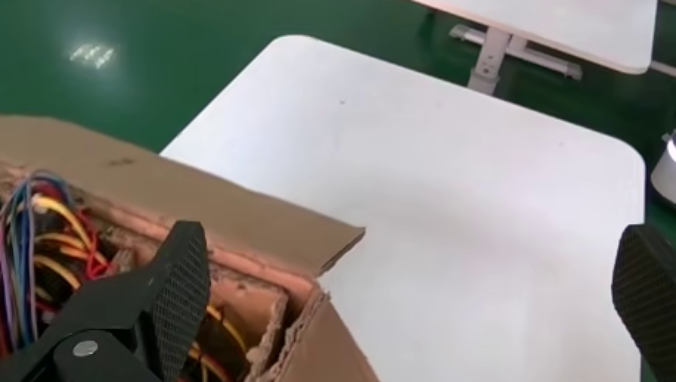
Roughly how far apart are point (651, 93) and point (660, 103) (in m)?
0.065

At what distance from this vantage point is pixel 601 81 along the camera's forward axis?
233.9cm

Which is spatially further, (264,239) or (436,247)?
(436,247)

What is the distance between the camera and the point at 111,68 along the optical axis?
6.856 ft

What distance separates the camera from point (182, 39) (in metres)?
2.270

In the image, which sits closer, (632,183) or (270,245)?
(270,245)

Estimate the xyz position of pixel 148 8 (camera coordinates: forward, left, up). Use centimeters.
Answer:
(238.2, 68.1, 65.9)

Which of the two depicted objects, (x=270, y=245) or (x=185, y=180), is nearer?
(x=270, y=245)

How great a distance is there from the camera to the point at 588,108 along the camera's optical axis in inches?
86.53

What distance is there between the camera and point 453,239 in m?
0.748

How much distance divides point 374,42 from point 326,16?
0.809ft

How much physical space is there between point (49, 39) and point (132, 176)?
2012mm

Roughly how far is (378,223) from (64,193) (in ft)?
1.551

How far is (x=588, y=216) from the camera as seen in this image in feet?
2.646

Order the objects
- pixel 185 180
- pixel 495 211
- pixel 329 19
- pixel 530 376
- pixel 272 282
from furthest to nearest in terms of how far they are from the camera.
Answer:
pixel 329 19, pixel 495 211, pixel 530 376, pixel 185 180, pixel 272 282

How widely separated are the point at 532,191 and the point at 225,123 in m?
0.408

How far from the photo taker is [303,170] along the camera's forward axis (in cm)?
80.0

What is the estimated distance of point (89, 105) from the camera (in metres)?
1.946

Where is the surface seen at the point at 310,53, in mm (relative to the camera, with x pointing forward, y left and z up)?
(989, 40, 208)

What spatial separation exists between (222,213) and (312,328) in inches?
4.12

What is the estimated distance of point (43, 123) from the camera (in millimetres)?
457

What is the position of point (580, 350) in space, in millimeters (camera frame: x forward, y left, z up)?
(651, -254, -167)

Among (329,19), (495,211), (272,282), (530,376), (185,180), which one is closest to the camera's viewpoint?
(272,282)
